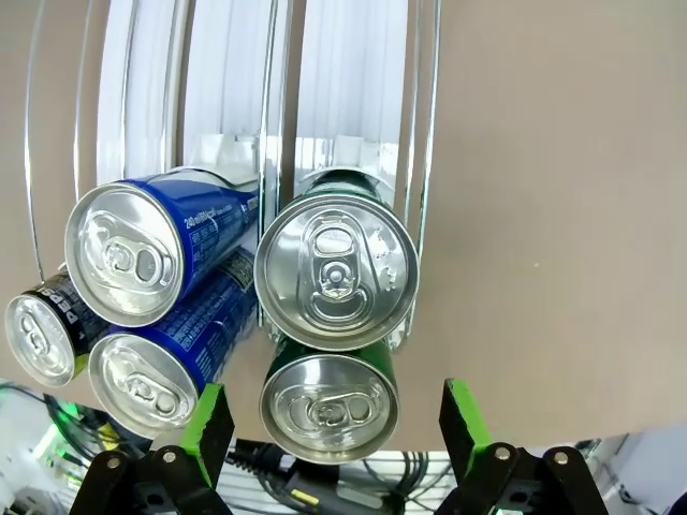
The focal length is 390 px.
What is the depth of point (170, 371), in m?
0.130
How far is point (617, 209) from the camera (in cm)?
25.2
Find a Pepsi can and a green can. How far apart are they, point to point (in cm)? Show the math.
Pepsi can: at (144, 238), depth ≈ 11.6 cm
Green can: at (330, 407), depth ≈ 13.3 cm
Gap across the image ≈ 8.4 cm
Depth gap = 13.3 − 11.6 = 1.7 cm
Straight-line distance = √(gap across the image² + depth gap²) = √(8.4² + 1.7²) = 8.6 cm
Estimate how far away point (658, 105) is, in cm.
22.4
